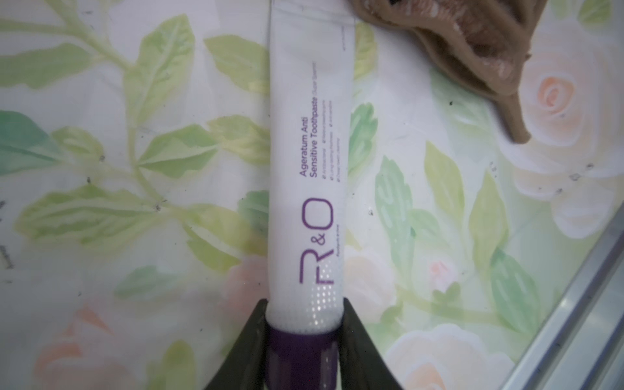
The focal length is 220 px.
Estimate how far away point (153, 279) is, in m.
0.098
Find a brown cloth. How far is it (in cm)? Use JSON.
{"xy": [473, 35], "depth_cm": 11.8}
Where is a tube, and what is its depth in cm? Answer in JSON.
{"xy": [313, 31], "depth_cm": 11.3}
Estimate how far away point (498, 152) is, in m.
0.130
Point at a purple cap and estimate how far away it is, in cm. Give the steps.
Position in the image: (302, 356)
Edges: (266, 357), (337, 361)
Size in the image = sqrt((337 - 266)^2 + (361 - 357)^2) = 71 px
Actual size: about 2.5 cm
Depth = focal length * actual size / size in the image = 220 * 2.5 / 71 = 7.7 cm
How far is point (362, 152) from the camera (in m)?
0.115
